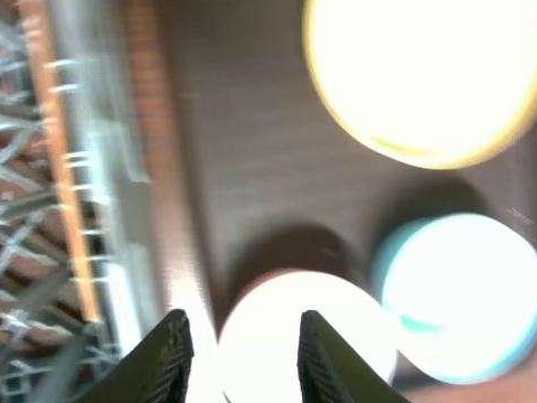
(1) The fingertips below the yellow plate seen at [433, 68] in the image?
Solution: Yes.
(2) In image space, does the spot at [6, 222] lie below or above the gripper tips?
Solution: Above.
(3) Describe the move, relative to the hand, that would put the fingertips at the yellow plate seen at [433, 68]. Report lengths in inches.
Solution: 6.0 inches right, 1.7 inches up and 9.0 inches forward.
